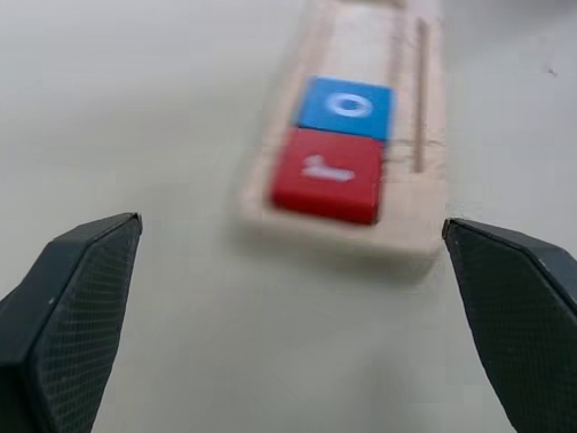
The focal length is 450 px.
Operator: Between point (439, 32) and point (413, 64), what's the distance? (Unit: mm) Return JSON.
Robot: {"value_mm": 32}
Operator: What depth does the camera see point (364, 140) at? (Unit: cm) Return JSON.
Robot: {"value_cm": 13.4}
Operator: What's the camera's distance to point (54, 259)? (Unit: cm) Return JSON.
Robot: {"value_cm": 6.8}
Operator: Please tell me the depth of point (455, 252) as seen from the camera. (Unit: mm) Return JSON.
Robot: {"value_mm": 103}
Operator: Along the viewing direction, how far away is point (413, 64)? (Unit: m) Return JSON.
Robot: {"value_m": 0.172}
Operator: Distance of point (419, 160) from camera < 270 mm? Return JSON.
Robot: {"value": true}
